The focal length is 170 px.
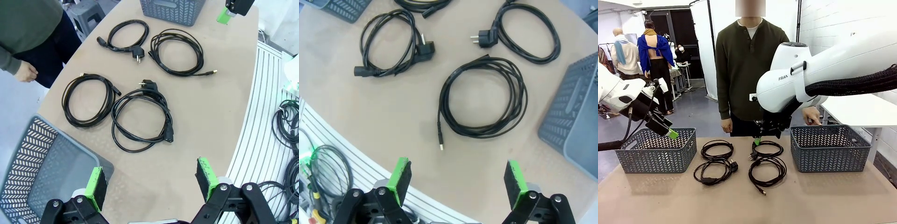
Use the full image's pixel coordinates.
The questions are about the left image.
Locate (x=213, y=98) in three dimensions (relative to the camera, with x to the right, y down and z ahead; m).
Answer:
(0.192, -0.048, 0.457)

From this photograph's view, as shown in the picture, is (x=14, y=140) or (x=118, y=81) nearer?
(x=118, y=81)

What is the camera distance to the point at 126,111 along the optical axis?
17.76 inches

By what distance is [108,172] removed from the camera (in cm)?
35.8

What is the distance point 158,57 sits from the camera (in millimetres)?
484

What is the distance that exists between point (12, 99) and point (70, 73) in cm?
142.3

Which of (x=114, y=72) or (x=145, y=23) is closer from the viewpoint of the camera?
(x=114, y=72)

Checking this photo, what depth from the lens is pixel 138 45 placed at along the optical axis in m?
0.53

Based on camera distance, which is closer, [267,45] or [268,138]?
[268,138]

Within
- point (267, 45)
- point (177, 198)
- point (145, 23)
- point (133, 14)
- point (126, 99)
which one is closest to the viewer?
point (177, 198)

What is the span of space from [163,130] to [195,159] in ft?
0.36

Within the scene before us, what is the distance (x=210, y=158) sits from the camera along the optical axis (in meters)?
0.40

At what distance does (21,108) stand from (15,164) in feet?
4.43

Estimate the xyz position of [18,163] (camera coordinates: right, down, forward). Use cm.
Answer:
(-31.1, 11.7, 31.7)

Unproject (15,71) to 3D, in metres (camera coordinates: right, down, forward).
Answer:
(-0.476, -0.161, 0.474)

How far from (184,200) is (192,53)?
0.44 meters

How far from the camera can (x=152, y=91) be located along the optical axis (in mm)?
431

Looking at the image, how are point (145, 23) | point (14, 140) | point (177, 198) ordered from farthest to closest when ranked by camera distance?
1. point (14, 140)
2. point (145, 23)
3. point (177, 198)

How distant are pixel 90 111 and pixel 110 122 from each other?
68 millimetres

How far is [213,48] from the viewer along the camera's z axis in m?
0.52

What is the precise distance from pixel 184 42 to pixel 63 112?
1.485 ft

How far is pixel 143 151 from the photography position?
16.29 inches

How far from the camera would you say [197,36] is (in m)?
0.54
